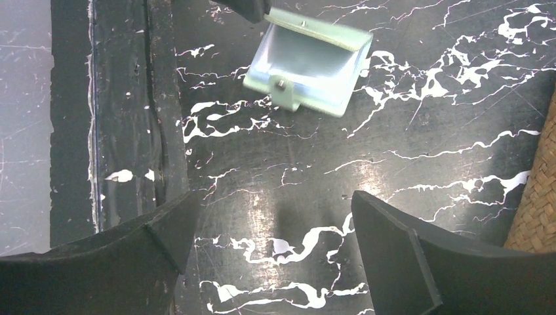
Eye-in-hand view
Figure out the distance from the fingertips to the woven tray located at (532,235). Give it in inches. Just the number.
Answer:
6.9
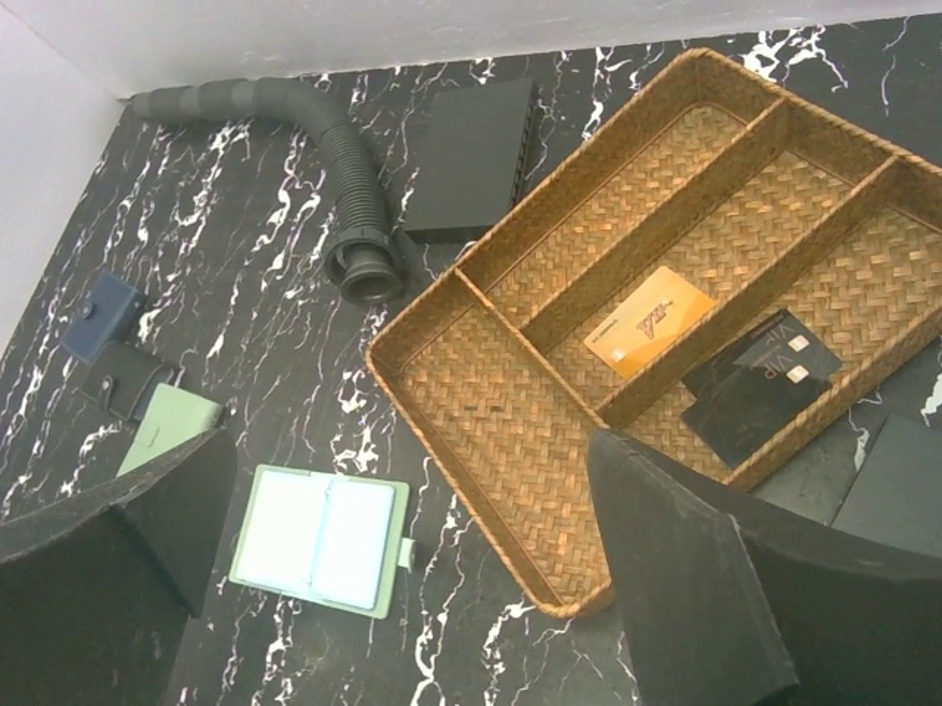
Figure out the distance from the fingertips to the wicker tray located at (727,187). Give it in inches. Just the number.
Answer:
16.9
